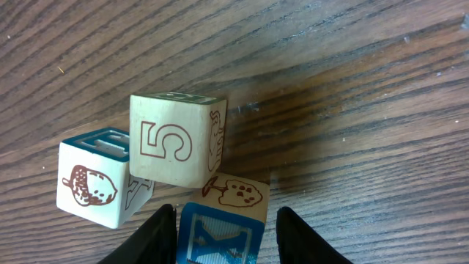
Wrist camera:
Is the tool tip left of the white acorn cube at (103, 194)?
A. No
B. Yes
A.

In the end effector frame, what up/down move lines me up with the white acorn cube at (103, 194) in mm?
up: 9 millimetres

